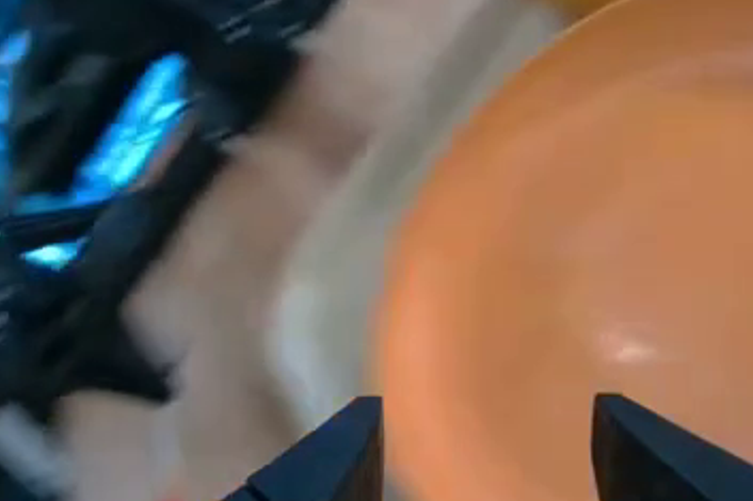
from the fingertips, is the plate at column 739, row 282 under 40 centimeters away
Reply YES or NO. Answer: YES
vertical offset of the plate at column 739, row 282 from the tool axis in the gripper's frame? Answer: down by 2.4 centimeters
